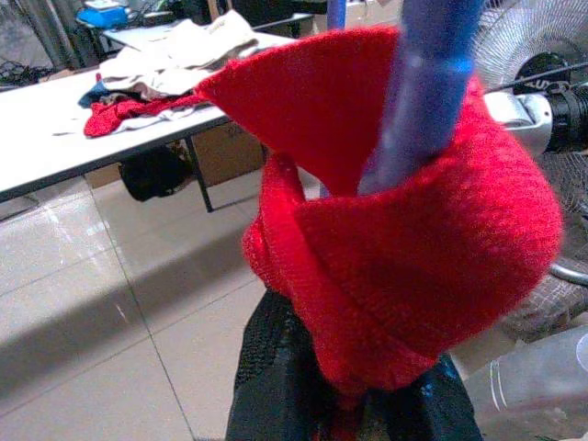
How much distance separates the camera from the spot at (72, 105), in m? 0.915 m
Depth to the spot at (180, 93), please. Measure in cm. 75.6 cm
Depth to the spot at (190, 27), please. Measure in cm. 91.8 cm
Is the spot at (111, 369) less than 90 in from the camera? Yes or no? yes
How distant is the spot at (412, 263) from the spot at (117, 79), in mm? 930 mm
